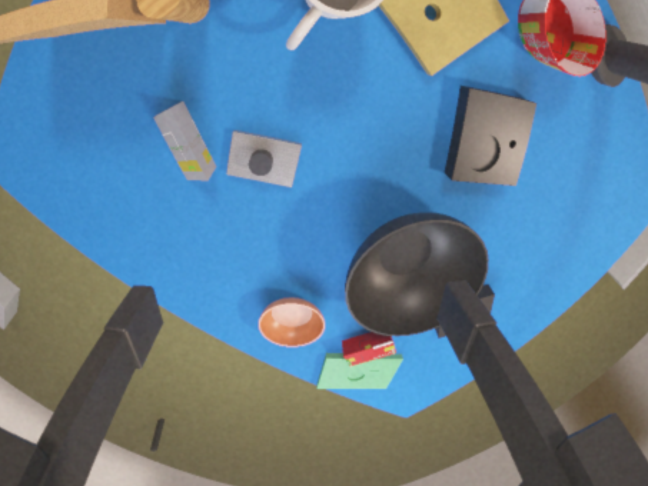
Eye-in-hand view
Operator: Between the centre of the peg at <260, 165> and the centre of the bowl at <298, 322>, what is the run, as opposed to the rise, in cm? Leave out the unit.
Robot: 24.6
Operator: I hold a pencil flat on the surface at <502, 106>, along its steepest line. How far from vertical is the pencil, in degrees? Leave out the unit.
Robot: 90
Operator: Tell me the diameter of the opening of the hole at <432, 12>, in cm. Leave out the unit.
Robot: 1.9
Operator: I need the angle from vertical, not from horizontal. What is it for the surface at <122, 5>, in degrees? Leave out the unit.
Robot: 0
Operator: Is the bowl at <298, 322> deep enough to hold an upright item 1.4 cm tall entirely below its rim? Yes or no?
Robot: yes
